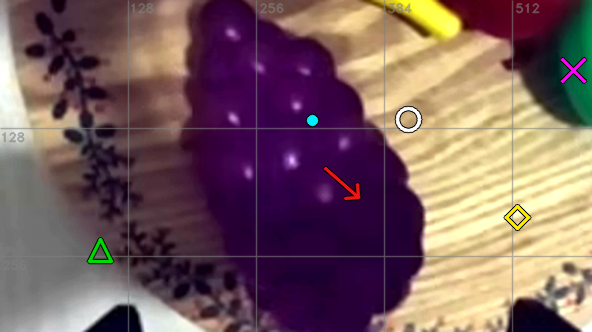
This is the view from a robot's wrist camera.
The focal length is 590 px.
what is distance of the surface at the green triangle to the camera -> Looks like 23.5 centimetres.
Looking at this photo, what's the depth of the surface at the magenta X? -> Looks like 19.4 centimetres.
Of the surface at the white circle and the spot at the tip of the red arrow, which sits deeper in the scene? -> The surface at the white circle is deeper.
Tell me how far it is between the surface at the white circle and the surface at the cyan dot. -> Close to 5.3 centimetres.
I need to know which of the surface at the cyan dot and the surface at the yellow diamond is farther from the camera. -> The surface at the yellow diamond, it's more distant.
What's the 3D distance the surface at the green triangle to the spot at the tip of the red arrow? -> Around 11.2 centimetres, point to point.
